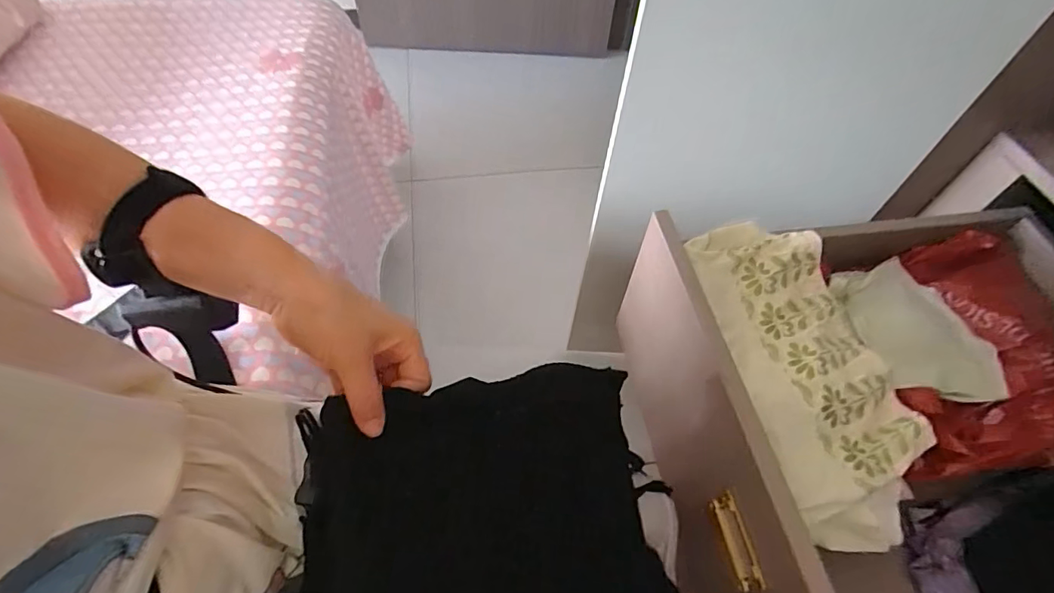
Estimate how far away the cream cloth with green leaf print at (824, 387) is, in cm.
48.8
